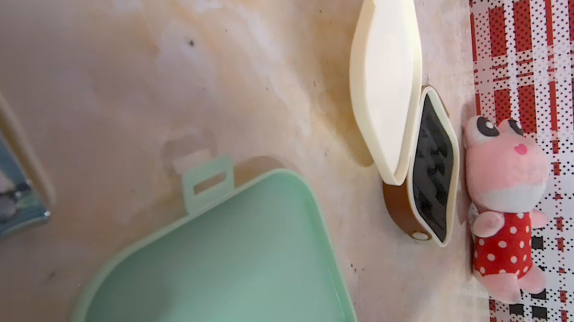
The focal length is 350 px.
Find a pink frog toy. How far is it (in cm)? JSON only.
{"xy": [507, 163], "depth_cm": 39.1}
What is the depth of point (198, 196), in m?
0.12
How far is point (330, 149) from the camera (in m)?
0.19
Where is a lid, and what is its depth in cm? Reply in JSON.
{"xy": [385, 70], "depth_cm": 18.4}
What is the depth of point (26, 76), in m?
0.09
